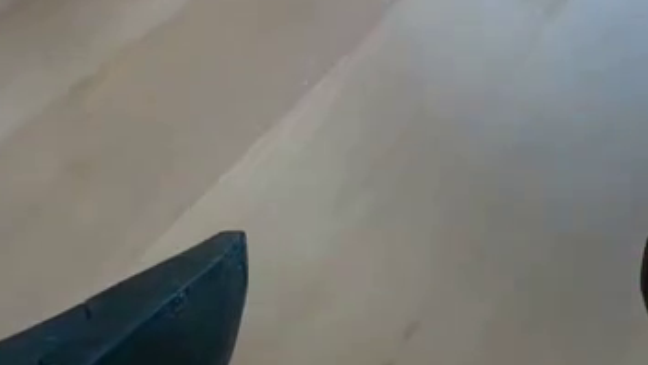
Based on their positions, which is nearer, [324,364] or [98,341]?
[98,341]

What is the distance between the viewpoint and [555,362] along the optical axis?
0.620 ft

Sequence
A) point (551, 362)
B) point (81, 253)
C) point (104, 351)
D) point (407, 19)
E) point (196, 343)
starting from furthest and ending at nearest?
1. point (407, 19)
2. point (551, 362)
3. point (81, 253)
4. point (196, 343)
5. point (104, 351)

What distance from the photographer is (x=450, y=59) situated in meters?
0.212

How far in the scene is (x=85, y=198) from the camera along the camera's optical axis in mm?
169

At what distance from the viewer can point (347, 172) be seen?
0.624 ft

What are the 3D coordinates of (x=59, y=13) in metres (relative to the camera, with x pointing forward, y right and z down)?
(0.182, -0.079, -0.050)

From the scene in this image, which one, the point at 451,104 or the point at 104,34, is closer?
the point at 104,34

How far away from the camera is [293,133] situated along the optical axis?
0.621 feet

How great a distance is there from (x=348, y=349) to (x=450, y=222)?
0.053 meters

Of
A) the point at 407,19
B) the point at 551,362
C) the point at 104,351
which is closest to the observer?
the point at 104,351

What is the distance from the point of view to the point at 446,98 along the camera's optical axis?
0.207 meters

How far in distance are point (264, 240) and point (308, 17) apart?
7.8 cm

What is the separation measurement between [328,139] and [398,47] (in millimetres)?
45

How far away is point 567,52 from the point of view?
8.97 inches

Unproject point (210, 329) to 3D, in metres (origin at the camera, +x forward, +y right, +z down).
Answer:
(0.100, -0.018, 0.024)

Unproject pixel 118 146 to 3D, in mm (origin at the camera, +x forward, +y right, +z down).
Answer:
(175, -58, -10)

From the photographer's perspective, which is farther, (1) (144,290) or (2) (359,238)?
(2) (359,238)

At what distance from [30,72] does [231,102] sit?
0.057 meters

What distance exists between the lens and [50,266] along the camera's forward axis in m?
0.162

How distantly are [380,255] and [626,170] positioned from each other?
4.20 inches

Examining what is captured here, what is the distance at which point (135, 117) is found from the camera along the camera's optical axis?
0.179 metres

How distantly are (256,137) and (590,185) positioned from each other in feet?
0.400
